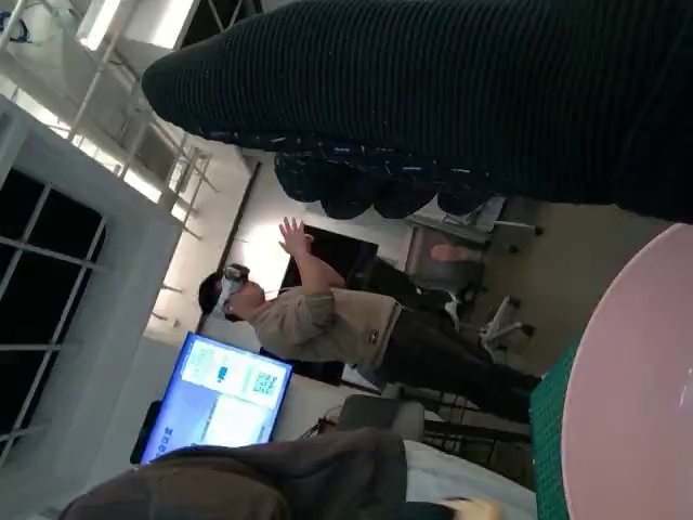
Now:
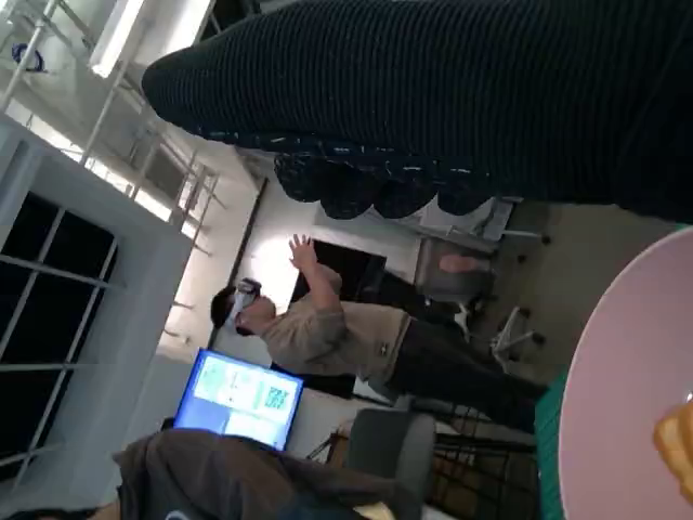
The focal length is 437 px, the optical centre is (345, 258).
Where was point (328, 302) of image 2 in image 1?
[318, 287]
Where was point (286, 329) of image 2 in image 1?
[275, 314]
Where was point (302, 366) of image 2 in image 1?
[291, 351]
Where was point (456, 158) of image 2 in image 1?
on the gripper
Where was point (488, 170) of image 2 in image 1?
on the gripper
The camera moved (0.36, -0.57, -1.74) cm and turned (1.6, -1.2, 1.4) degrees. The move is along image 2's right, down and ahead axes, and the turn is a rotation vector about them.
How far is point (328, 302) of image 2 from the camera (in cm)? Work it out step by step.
In image 1: (318, 287)
Lens distortion: small
Corrected for the turn = (318, 287) rotated by (-1.6, 1.2, -1.4) degrees = (328, 300)
Disparity in y = 300 - 302 = -2 px, too small to triangulate
Depth by eye ≈ 143.3 cm
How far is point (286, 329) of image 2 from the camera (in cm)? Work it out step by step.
In image 1: (275, 314)
Lens distortion: small
Corrected for the turn = (275, 314) rotated by (-1.6, 1.2, -1.4) degrees = (286, 328)
Disparity in y = 328 - 329 = -1 px, too small to triangulate
Depth by eye ≈ 151.9 cm
